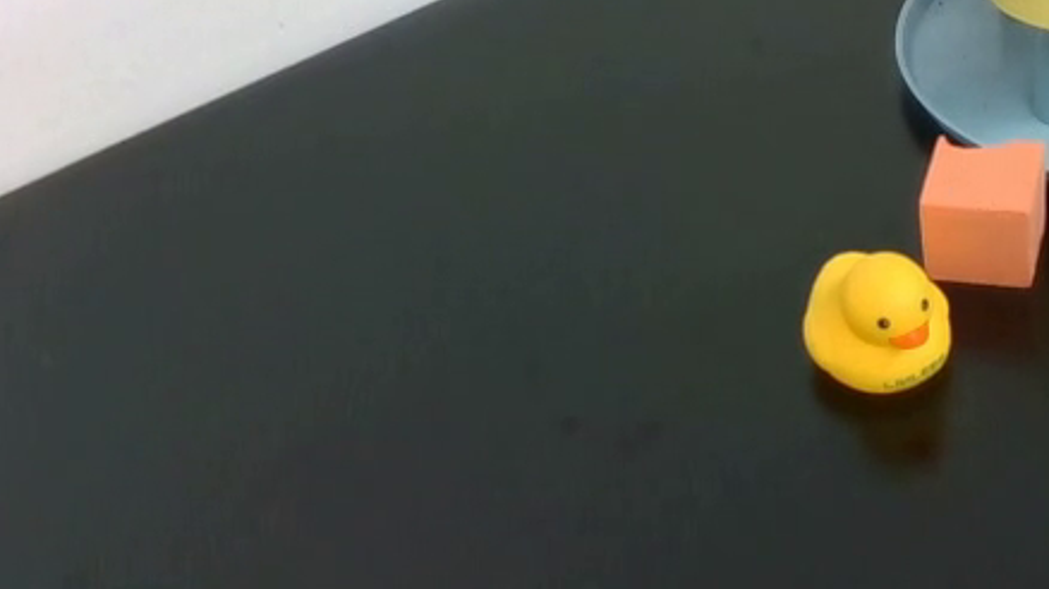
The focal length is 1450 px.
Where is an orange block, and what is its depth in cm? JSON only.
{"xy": [983, 195], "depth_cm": 46.7}
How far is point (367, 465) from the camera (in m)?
0.465
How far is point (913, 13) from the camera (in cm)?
59.9
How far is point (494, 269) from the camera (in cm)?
52.8
